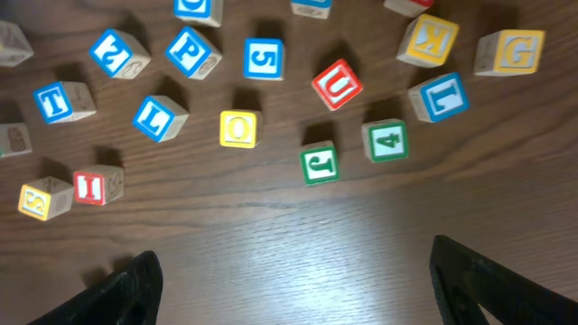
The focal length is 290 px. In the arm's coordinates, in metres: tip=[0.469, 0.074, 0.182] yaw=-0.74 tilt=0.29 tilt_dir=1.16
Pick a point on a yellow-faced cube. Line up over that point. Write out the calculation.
Yellow-faced cube: at (239, 121)
Spot straight below the gripper: (304, 173)
Gap right in the picture ~ -0.055 m
Gap up in the picture ~ 0.044 m
Picture right, in the arm's axes = (cos(yaw), sin(yaw)) = (cos(-0.74), sin(-0.74)) = (0.738, -0.674)
Picture up, in the arm's axes = (-sin(yaw), cos(yaw)) = (0.674, 0.738)
Move = gap right * picture right + gap up * picture up = -0.055 * (0.738, -0.674) + 0.044 * (0.674, 0.738) = (-0.011, 0.070) m
New position = tip + move = (0.469, 0.074) + (-0.011, 0.070) = (0.458, 0.144) m
Length of the move = sqrt((-0.011)**2 + 0.070**2) = 0.071 m
Lined up to begin with (within 0.02 m)? 0.071 >= 0.02, so no
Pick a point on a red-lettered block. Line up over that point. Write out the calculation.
Red-lettered block: at (338, 86)
Spot straight below the gripper: (304, 173)
Gap right in the picture ~ 0.026 m
Gap up in the picture ~ 0.072 m
Picture right, in the arm's axes = (cos(yaw), sin(yaw)) = (cos(-0.74), sin(-0.74)) = (0.738, -0.674)
Picture up, in the arm's axes = (-sin(yaw), cos(yaw)) = (0.674, 0.738)
Move = gap right * picture right + gap up * picture up = 0.026 * (0.738, -0.674) + 0.072 * (0.674, 0.738) = (0.068, 0.036) m
New position = tip + move = (0.469, 0.074) + (0.068, 0.036) = (0.537, 0.110) m
Length of the move = sqrt(0.068**2 + 0.036**2) = 0.077 m
Lined up to begin with (within 0.02 m)? 0.077 >= 0.02, so no
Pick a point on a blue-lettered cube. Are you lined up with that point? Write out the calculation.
Blue-lettered cube: at (119, 54)
Spot straight below the gripper: (304, 173)
Gap right in the picture ~ -0.156 m
Gap up in the picture ~ 0.098 m
Picture right, in the arm's axes = (cos(yaw), sin(yaw)) = (cos(-0.74), sin(-0.74)) = (0.738, -0.674)
Picture up, in the arm's axes = (-sin(yaw), cos(yaw)) = (0.674, 0.738)
Move = gap right * picture right + gap up * picture up = -0.156 * (0.738, -0.674) + 0.098 * (0.674, 0.738) = (-0.049, 0.177) m
New position = tip + move = (0.469, 0.074) + (-0.049, 0.177) = (0.420, 0.251) m
Length of the move = sqrt((-0.049)**2 + 0.177**2) = 0.184 m
Lined up (within 0.02 m)? 0.184 >= 0.02, so no
